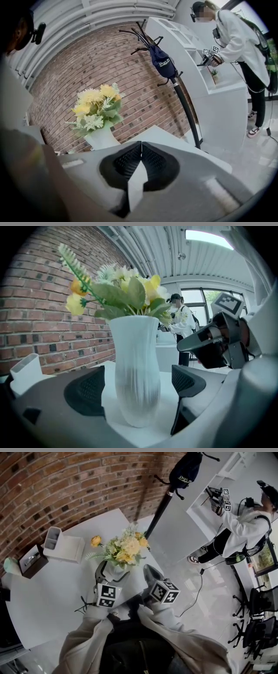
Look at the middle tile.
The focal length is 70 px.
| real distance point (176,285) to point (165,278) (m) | 0.45 |
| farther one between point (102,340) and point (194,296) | point (194,296) |
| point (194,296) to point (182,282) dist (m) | 0.69 |
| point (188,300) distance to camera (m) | 1.87 |
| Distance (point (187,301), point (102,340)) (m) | 2.73 |
